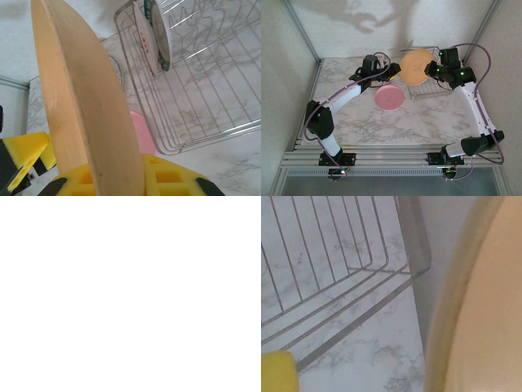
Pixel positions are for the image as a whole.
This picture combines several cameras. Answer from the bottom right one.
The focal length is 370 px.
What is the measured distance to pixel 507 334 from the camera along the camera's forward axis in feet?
0.392

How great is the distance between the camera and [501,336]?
118 mm

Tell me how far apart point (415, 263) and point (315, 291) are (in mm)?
290

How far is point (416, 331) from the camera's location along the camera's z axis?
683 mm

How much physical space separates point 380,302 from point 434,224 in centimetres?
21.2

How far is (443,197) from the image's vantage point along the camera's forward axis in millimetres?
676

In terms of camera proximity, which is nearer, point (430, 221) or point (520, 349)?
point (520, 349)

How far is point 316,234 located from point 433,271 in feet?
1.016

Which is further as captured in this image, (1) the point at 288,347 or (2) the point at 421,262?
(2) the point at 421,262

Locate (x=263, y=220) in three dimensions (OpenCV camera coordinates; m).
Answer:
(-0.138, -0.079, 0.393)

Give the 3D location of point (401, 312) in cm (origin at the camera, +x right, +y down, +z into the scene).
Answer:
(1.8, 3.1, 64.0)

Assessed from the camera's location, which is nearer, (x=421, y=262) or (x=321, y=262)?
(x=321, y=262)

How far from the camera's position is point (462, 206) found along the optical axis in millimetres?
661

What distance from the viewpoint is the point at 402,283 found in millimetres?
651

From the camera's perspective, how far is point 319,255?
468 mm

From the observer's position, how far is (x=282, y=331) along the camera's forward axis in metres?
0.408
